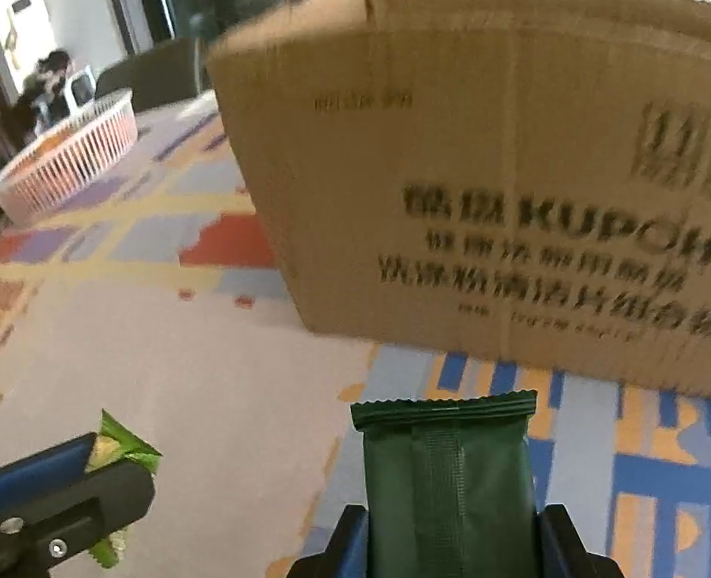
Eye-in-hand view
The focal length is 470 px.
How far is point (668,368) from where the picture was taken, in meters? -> 0.158 m
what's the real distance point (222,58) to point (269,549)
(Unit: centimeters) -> 17.8 cm
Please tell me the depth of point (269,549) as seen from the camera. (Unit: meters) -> 0.162 m
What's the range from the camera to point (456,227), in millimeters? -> 155 mm
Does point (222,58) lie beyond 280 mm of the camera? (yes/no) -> no
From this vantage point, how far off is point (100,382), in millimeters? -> 259 mm
